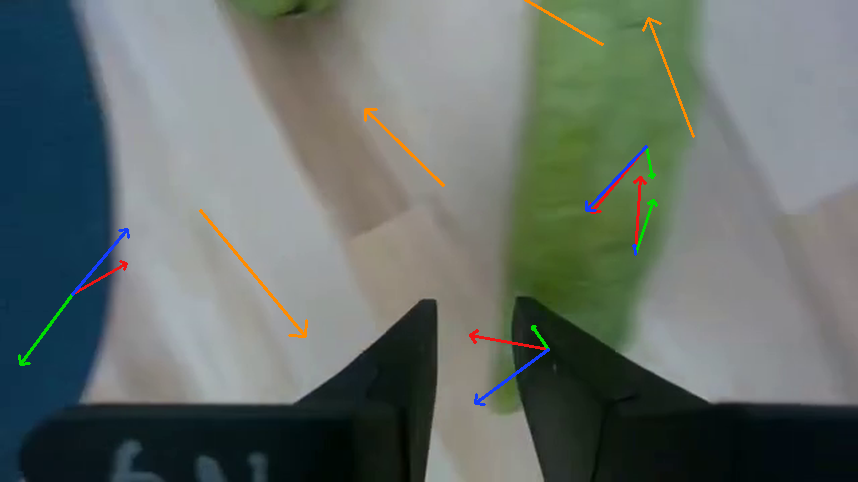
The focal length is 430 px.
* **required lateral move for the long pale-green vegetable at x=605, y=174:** right
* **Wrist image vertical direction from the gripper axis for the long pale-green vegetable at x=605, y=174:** up
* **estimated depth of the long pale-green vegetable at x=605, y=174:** 10.1 centimeters
